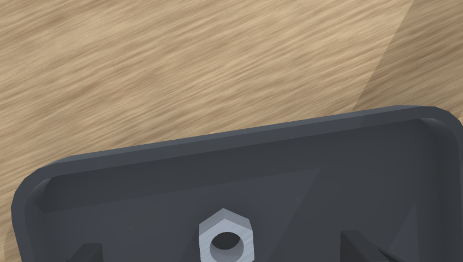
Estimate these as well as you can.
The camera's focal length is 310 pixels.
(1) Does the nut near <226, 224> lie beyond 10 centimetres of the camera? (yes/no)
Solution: Yes.
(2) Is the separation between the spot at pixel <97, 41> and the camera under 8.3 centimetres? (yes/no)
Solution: No.
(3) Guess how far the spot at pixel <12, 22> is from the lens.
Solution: 17.7 centimetres.
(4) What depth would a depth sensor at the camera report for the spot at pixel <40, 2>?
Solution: 17.7 centimetres.
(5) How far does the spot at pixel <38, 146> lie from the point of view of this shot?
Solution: 18.6 centimetres.
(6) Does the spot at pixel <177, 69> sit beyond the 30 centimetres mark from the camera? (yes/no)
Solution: No.
